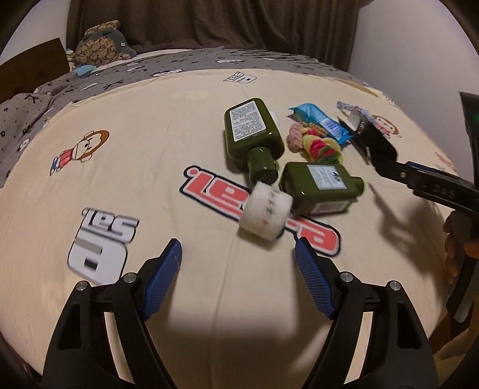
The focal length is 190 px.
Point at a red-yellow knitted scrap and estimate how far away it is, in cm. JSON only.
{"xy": [317, 145], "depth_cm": 17.3}
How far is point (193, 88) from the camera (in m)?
0.323
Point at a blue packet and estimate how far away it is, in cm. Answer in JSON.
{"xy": [322, 121], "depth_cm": 21.6}
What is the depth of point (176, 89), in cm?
32.2
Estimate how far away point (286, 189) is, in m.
0.144
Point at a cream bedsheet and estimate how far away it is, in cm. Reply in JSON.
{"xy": [150, 185], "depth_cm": 15.4}
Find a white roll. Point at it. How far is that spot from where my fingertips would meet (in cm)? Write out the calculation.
Where the fingertips would meet: pixel (239, 241), depth ~ 13.1 cm
White roll: pixel (265, 212), depth ~ 11.2 cm
Ahead = object depth - fingertip depth = 11.2 - 13.1 = -1.9 cm
Right of the fingertips ~ 1.6 cm
Down from the fingertips ~ -2.3 cm
Distance = sqrt(ahead**2 + right**2 + down**2) = sqrt((-1.9)**2 + 1.6**2 + (-2.3)**2) = 3.4 cm
